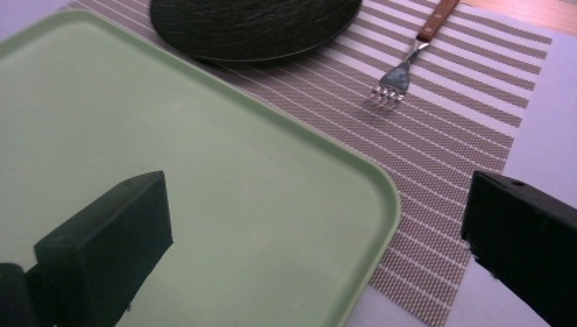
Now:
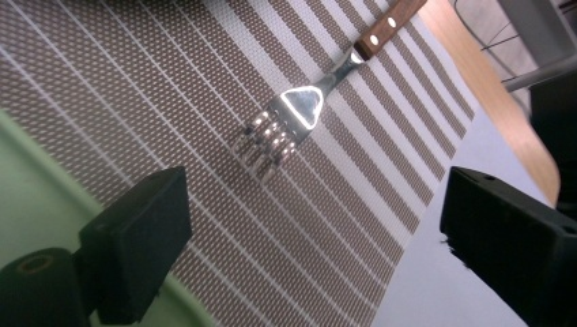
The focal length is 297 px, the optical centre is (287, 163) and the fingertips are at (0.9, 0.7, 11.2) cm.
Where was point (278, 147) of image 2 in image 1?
[390, 102]
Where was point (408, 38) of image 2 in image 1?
[459, 19]
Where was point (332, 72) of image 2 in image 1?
[407, 58]
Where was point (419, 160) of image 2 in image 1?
[503, 83]
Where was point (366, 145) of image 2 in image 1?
[451, 86]
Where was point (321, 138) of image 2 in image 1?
[416, 91]
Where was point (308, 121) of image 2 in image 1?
[403, 85]
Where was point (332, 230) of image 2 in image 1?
[445, 135]
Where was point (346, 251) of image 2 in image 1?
[460, 144]
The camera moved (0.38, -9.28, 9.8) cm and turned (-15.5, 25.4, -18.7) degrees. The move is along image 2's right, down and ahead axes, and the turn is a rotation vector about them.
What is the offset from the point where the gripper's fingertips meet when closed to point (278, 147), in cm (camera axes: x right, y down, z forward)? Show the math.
In image 1: (390, 102)
Lens distortion: small
With the camera's turn undone = (390, 102) rotated by (15.5, -25.4, 18.7) degrees = (286, 35)
Shift in y = 35 - 147 = -112 px
Pixels from centre = 35 - 163 = -128 px
Depth = (focal length * move down - pixels from centre * move ahead) / shift = (297 * (-9.28) - (-128) * 9.8) / (-112) = (-2756.16 - (-1254.4)) / (-112) = -1501.76 / (-112) = 13.4 cm
Right of the camera = (x - centre x) * depth / focal length = (278 - 287) * 13.4 / 297 = -0.4 cm
Down from the camera = (y - centre y) * depth / focal length = (147 - 163) * 13.4 / 297 = -0.7 cm
Offset = (right, down, depth) - fingertips = (-0.4, -0.7, 13.4) - (0.9, 0.7, 11.2) = (-1.3, -1.4, 2.2) cm
Would the fingertips close on that exact spot? no
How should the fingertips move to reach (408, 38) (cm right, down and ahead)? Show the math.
In image 1: (459, 19)
Lens distortion: small
With the camera's turn undone = (459, 19) rotated by (15.5, -25.4, 18.7) degrees = (371, -14)
Shift in y = -14 - 38 = -52 px
Pixels from centre = -14 - 163 = -177 px
Depth = (focal length * move down - pixels from centre * move ahead) / shift = (297 * (-9.28) - (-177) * 9.8) / (-52) = (-2756.16 - (-1734.6)) / (-52) = -1021.56 / (-52) = 19.6 cm
Right of the camera = (x - centre x) * depth / focal length = (408 - 287) * 19.6 / 297 = 8.0 cm
Down from the camera = (y - centre y) * depth / focal length = (38 - 163) * 19.6 / 297 = -8.2 cm
Offset = (right, down, depth) - fingertips = (8.0, -8.2, 19.6) - (0.9, 0.7, 11.2) = (7.1, -8.9, 8.4) cm
Would the fingertips close on that exact spot? no
